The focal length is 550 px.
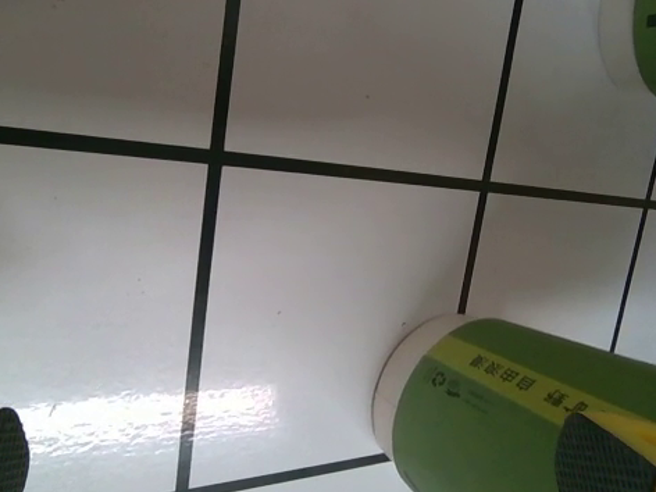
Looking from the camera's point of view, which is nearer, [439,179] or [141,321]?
[141,321]

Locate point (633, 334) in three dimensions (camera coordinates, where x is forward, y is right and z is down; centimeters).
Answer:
(26.8, 14.2, 4.1)

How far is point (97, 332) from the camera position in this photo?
0.14 metres

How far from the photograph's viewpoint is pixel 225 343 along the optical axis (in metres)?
0.16

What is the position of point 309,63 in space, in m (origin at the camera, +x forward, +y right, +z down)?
(0.151, -0.005, -0.051)

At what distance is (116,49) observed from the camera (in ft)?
0.41

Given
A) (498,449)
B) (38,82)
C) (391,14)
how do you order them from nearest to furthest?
(38,82) → (498,449) → (391,14)

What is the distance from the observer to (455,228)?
0.635 feet

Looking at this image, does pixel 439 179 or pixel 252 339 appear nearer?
pixel 252 339

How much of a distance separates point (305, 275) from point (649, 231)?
0.576 ft

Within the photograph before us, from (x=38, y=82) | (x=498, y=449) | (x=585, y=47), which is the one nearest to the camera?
(x=38, y=82)

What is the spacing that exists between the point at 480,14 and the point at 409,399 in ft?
0.41

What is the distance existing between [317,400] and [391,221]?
6.3 cm

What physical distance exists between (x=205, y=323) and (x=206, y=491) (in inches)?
2.13

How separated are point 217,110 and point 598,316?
7.64 inches

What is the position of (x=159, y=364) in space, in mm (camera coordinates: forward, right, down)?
(148, -46, 33)

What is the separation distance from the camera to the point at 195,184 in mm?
142

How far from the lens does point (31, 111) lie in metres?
0.12

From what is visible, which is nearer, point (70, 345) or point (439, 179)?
point (70, 345)

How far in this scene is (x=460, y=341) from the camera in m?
0.18

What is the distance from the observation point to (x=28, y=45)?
0.12 m

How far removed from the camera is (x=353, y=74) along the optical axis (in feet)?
0.52
